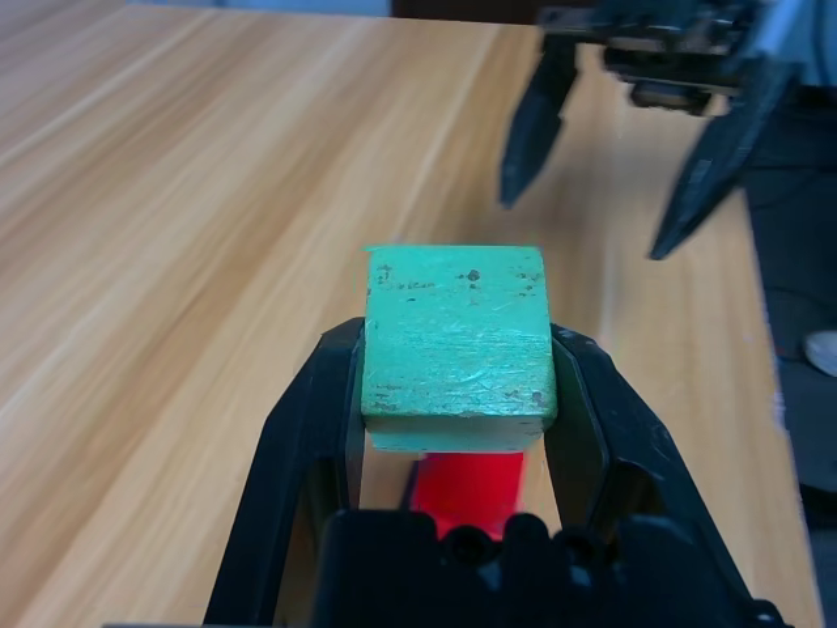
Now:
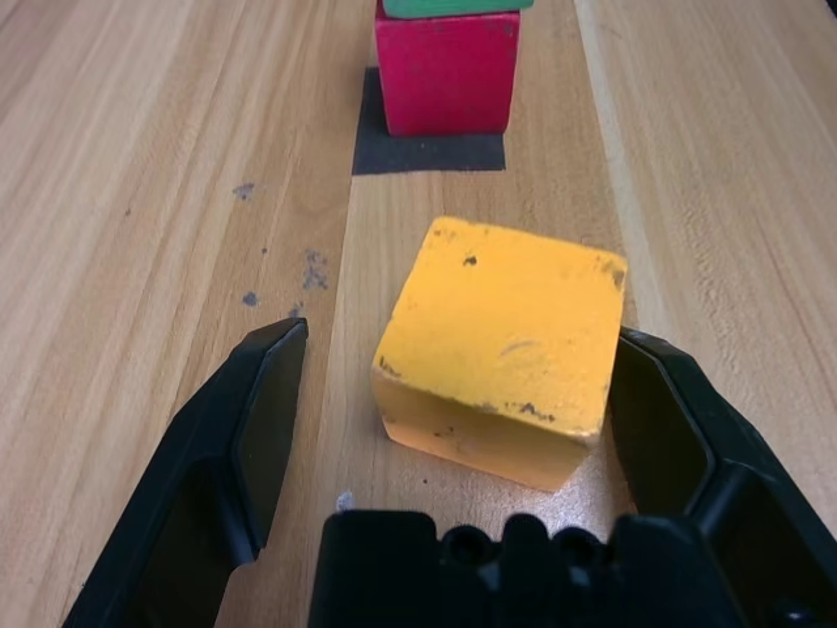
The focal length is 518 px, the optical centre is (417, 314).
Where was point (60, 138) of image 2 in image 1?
[184, 459]
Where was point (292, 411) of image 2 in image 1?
on the gripper
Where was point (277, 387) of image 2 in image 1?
on the gripper
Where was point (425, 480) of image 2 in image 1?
out of view
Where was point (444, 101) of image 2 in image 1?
hidden
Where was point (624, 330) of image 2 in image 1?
on the gripper
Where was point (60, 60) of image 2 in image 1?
[202, 375]
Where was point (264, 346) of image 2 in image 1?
on the gripper
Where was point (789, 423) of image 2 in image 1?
out of view
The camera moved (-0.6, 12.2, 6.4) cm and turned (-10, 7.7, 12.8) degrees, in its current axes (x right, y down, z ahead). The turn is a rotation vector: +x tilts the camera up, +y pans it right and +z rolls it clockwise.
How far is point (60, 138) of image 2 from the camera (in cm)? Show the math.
In image 1: (184, 459)
Lens distortion: small
With the camera's turn undone = (184, 459) rotated by (10, -7.7, -12.8) degrees = (137, 429)
Shift in y = 429 - 138 = 291 px
Pixels from centre = 429 - 314 = 115 px
Depth = (focal length * move down - pixels from centre * move ahead) / shift = (518 * 12.2 - 115 * 6.4) / 291 = (6319.6 - 736) / 291 = 5583.6 / 291 = 19.2 cm
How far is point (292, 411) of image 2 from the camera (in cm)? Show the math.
In image 1: it moves with the camera, so can't triangulate
Depth ≈ 11.0 cm
